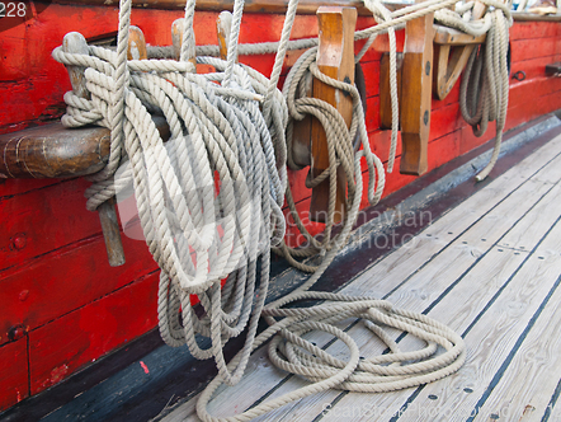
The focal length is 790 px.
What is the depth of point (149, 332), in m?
1.672
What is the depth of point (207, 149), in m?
1.274
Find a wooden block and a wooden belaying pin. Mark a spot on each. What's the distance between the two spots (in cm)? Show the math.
Wooden block: at (340, 70), depth ≈ 181.8 cm
Wooden belaying pin: at (105, 207), depth ≈ 133.3 cm
Gap across the image ≈ 54.1 cm
Depth gap = 181.8 - 133.3 = 48.5 cm
Straight-line distance = sqrt(gap across the image^2 + depth gap^2) = sqrt(54.1^2 + 48.5^2) = 72.7 cm
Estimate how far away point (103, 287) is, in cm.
154.7
